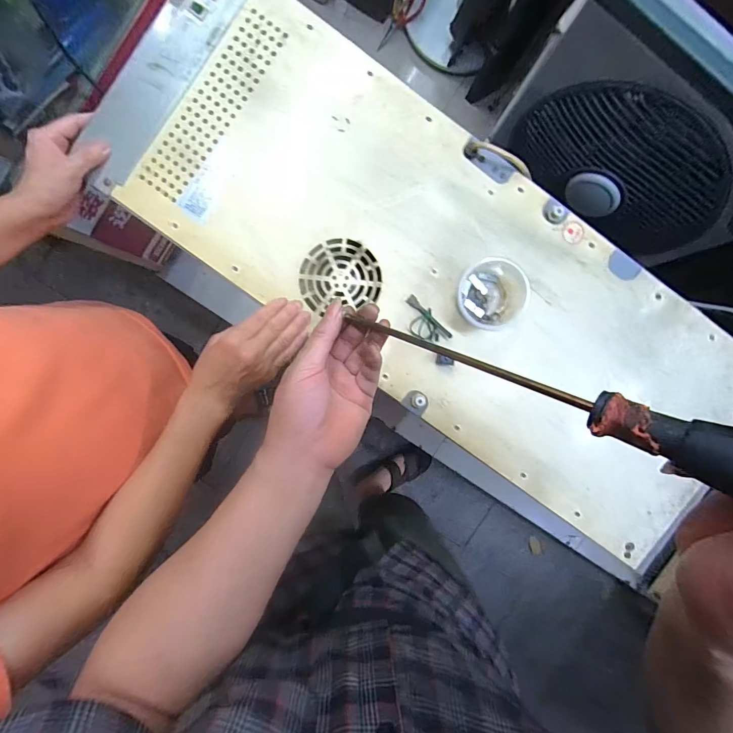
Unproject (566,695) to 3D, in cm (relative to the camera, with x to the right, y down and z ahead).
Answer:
(68.6, 112.8, 127.1)

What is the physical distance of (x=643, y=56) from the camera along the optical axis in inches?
17.19

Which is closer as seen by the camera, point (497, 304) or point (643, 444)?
point (643, 444)

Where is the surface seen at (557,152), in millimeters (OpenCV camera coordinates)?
(290, -325, 563)

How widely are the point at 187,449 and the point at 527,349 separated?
414 millimetres

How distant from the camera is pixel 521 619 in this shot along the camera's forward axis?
137.1cm

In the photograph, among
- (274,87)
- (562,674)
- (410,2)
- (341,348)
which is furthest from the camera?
(562,674)

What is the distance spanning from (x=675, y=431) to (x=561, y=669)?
1.62m

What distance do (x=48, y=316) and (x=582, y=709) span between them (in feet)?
5.96

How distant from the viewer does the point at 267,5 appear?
42.0 cm

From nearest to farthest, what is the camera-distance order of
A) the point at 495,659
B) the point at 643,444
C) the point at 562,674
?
the point at 643,444
the point at 495,659
the point at 562,674

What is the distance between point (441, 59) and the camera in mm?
1131

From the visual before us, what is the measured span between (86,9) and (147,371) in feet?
1.94

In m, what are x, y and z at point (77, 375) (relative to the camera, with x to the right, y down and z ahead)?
(-0.298, 0.010, 0.382)

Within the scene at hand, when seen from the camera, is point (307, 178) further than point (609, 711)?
No

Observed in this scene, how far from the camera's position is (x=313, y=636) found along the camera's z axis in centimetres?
33.2

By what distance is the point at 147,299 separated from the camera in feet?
4.30

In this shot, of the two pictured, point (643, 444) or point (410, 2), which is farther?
point (410, 2)

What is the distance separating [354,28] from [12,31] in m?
0.98

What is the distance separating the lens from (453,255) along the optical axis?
445mm

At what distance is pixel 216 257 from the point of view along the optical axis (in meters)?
0.44

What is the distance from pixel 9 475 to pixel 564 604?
1.62 meters

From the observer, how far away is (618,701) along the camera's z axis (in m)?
1.18
